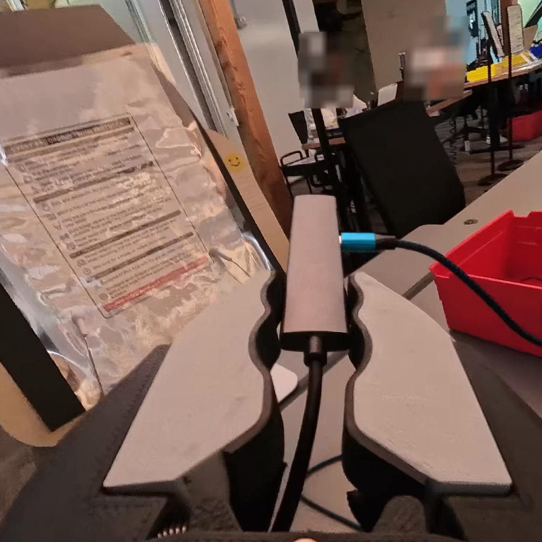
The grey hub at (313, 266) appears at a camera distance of thirteen centimetres.
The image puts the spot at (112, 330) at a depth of thirty-nine centimetres.
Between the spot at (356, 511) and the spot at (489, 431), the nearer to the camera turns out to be the spot at (489, 431).
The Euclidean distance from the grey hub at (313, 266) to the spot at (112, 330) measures thirty-one centimetres.
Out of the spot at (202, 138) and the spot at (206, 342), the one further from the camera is the spot at (202, 138).
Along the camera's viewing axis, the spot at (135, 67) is forty-four centimetres out.
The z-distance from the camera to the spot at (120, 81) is forty-three centimetres.
